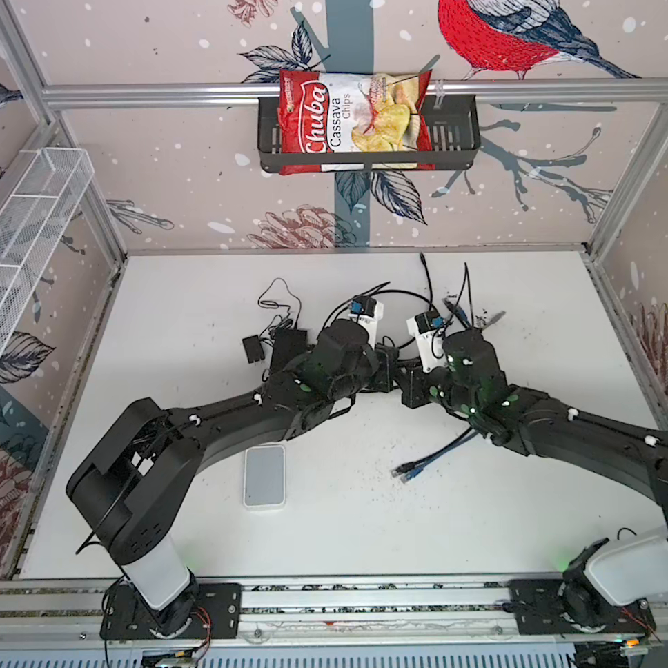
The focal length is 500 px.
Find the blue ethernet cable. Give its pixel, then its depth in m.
(413, 473), 0.878 m
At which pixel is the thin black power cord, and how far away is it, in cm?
(279, 277), 114.3 cm
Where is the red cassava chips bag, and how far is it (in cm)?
(381, 112), 90.1 cm
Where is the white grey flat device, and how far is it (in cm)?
(265, 468), 87.2 cm
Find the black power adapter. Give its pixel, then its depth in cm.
(252, 344), 105.7 cm
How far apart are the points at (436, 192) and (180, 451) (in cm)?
90.8
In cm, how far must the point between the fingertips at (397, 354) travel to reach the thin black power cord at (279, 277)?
38.7
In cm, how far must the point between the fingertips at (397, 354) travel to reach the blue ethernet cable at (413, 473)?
21.1
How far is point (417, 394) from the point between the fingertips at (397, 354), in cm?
10.4
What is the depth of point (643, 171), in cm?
109.7
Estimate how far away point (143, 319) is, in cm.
113.3
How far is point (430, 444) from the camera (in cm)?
91.9
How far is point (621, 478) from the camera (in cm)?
52.4
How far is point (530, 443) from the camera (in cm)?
62.0
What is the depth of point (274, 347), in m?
1.041
